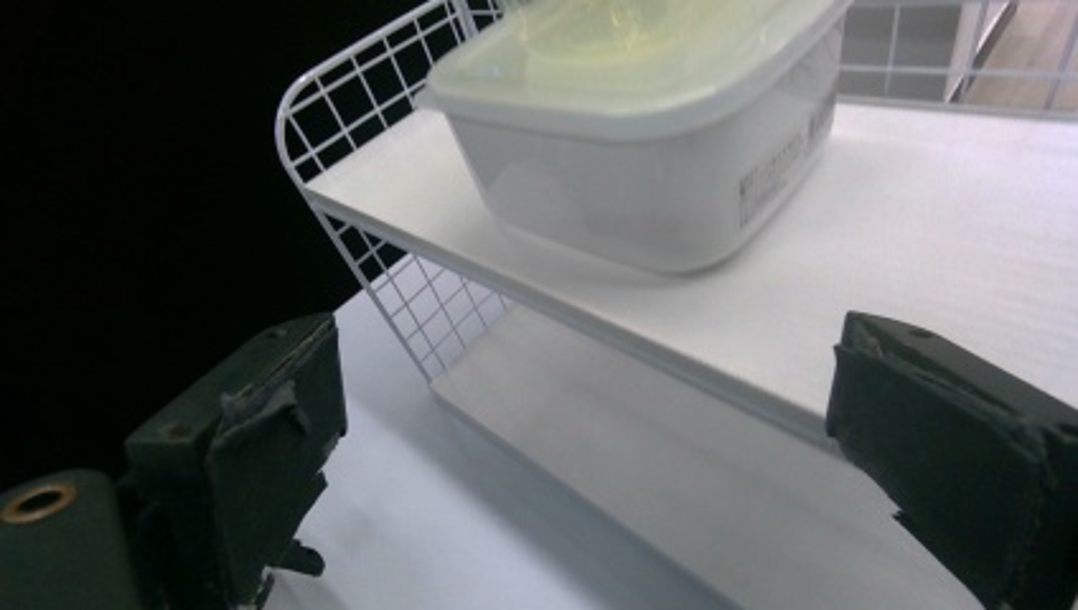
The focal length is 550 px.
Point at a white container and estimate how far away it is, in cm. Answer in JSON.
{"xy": [639, 110], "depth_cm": 13.8}
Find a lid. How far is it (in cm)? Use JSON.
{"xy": [596, 69], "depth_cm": 16.2}
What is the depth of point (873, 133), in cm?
20.8
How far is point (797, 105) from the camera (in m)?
0.162
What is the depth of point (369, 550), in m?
0.373
